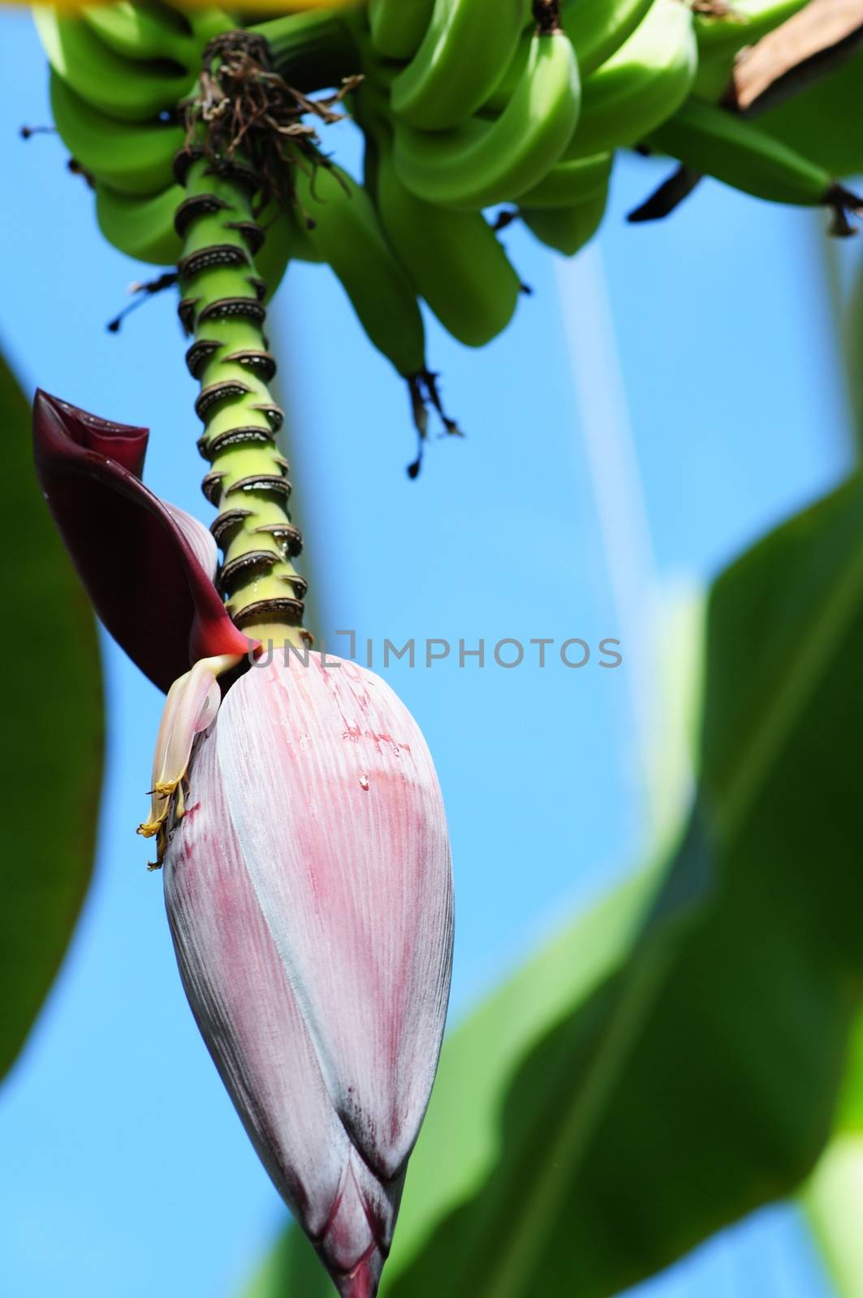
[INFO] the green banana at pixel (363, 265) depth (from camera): 33.9 inches
